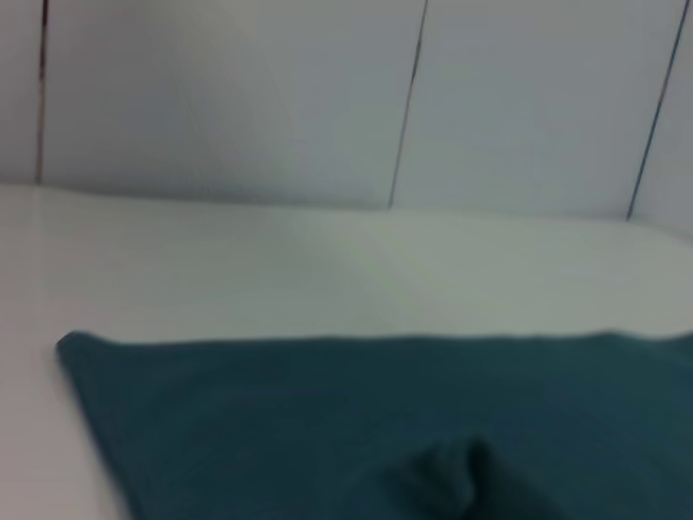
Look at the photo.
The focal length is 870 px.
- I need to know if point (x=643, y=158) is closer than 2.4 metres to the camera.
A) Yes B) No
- A
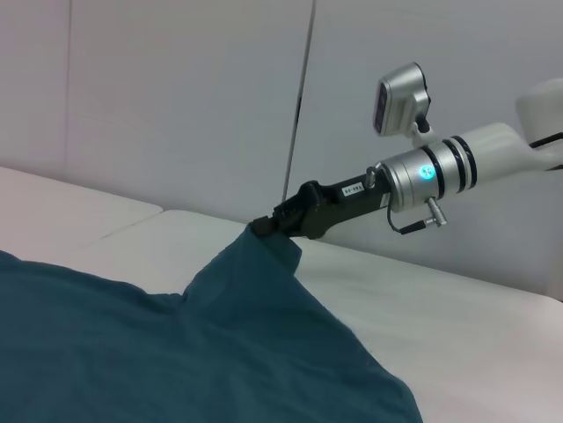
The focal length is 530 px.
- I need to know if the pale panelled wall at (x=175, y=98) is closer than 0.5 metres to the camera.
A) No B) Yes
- A
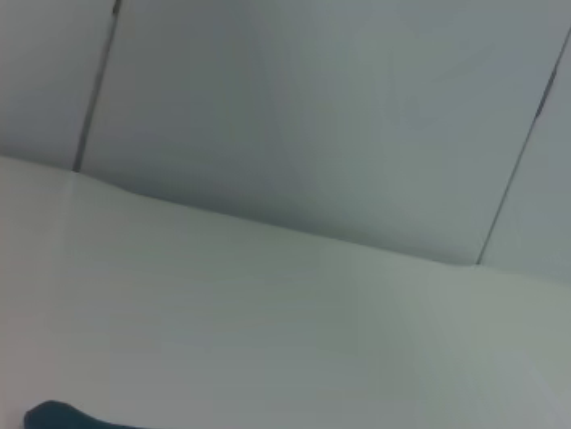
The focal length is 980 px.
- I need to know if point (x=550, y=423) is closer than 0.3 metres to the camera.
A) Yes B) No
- B
